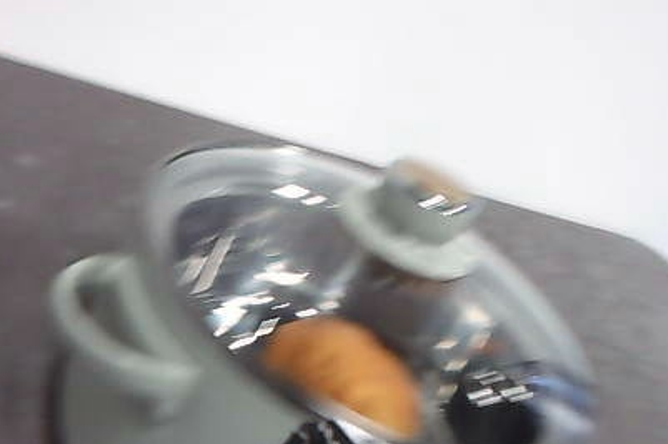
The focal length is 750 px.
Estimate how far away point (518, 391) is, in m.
0.397
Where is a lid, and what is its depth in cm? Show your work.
Position in the image: (362, 330)
Opposite edges: (172, 161), (587, 430)
Span in pixels = √((587 - 172)² + (430 - 161)²) = 495 px
Actual span ≈ 23.6 cm
Distance = focal length × actual span / span in pixels = 750 × 23.6 / 495 = 35.8 cm
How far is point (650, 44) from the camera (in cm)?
97.0
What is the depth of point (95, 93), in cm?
75.4
